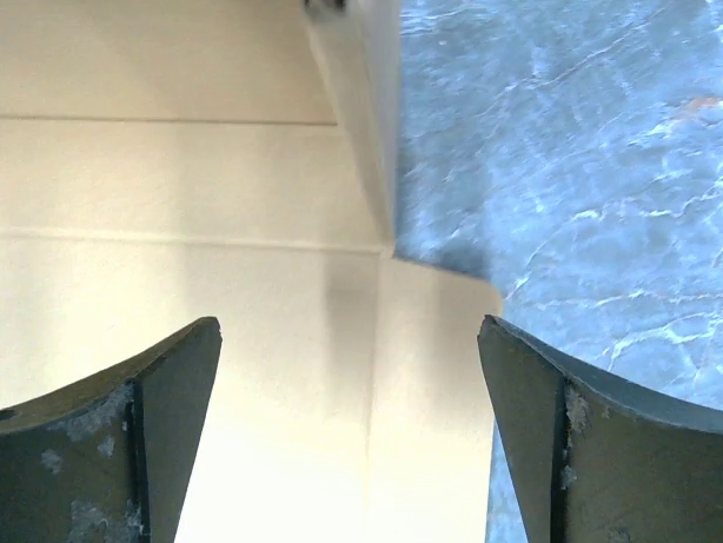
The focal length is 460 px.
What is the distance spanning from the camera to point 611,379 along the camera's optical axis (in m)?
0.095

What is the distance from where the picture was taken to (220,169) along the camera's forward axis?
224 mm

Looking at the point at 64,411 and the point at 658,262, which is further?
the point at 658,262

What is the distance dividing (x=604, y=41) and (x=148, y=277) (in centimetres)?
24.3

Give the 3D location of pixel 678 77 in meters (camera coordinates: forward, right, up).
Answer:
(0.207, 0.143, 0.087)

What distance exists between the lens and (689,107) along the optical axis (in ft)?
0.681

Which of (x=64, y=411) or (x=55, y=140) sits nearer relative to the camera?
(x=64, y=411)

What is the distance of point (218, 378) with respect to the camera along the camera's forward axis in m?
0.230

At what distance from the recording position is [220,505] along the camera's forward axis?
0.766 feet

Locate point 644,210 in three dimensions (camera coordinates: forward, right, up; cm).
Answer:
(21.1, 13.0, 2.8)

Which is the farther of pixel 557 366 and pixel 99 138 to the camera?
pixel 99 138

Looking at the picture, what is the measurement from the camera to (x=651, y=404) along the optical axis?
8.0 centimetres

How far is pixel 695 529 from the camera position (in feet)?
0.204

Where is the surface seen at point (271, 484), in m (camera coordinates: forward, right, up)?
(0.231, -0.046, -0.108)

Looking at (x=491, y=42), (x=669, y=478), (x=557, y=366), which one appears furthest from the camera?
(x=491, y=42)

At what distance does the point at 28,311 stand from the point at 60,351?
0.027 meters

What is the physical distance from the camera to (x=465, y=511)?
0.225 metres

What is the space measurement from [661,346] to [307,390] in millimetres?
168

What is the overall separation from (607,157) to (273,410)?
0.199 m

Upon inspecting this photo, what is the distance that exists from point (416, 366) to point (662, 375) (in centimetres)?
11.4

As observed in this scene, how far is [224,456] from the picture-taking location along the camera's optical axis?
232mm

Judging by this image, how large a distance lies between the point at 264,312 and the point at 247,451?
72 mm

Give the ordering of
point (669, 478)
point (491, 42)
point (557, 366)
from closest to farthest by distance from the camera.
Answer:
point (669, 478)
point (557, 366)
point (491, 42)
